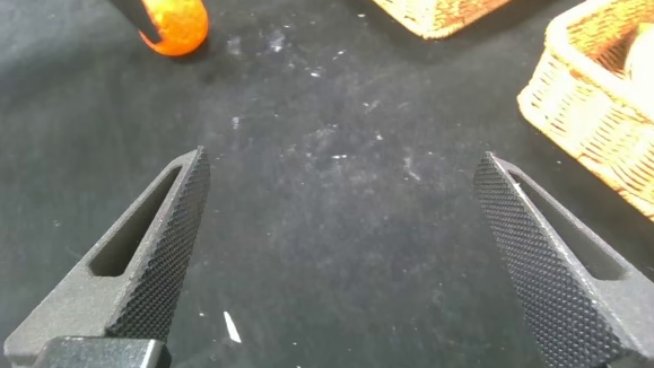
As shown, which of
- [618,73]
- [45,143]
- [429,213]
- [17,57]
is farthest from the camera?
[17,57]

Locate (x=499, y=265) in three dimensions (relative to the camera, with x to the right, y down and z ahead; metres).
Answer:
(0.110, 0.052, 0.236)

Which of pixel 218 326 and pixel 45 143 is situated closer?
pixel 218 326

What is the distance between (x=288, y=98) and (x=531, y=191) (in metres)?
0.26

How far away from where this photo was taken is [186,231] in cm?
11.0

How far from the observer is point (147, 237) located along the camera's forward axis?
0.301 feet

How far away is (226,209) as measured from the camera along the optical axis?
289mm

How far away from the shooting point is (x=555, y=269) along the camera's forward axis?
0.09 meters

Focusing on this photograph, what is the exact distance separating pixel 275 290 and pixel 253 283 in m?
0.02

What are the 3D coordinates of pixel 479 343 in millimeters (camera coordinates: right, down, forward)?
(89, 93, 216)

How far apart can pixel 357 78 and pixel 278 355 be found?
0.24 meters

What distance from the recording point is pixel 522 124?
0.29 m

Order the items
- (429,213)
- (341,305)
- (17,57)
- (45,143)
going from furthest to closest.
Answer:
1. (17,57)
2. (45,143)
3. (429,213)
4. (341,305)

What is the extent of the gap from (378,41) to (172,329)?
0.31 metres

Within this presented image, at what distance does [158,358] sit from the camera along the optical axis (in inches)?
2.70

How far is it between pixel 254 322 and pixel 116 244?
0.17m

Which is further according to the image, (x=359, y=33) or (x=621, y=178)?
(x=359, y=33)

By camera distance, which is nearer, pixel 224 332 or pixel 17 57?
pixel 224 332

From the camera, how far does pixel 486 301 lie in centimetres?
22.7

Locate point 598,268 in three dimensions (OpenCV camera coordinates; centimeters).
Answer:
(6.4, 2.0, 8.8)

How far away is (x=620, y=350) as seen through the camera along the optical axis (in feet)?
0.23

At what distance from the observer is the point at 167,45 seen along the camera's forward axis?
1.194 ft

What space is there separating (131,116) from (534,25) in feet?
1.29
